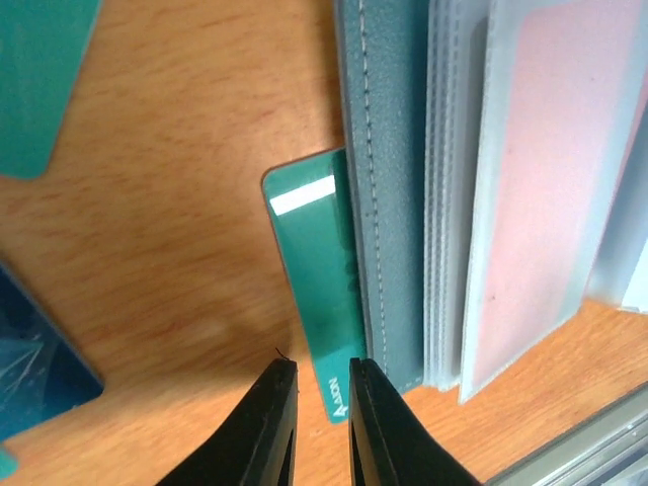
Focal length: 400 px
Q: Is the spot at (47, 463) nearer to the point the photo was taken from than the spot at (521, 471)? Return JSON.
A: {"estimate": true}
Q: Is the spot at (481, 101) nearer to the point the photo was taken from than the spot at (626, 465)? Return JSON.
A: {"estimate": true}
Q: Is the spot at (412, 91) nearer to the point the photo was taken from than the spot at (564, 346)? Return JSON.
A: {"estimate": true}
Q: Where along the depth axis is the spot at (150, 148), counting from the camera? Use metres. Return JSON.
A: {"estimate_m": 0.063}
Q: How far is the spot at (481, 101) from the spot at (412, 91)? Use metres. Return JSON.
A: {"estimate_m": 0.011}
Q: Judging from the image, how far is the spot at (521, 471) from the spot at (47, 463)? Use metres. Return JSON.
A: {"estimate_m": 0.244}
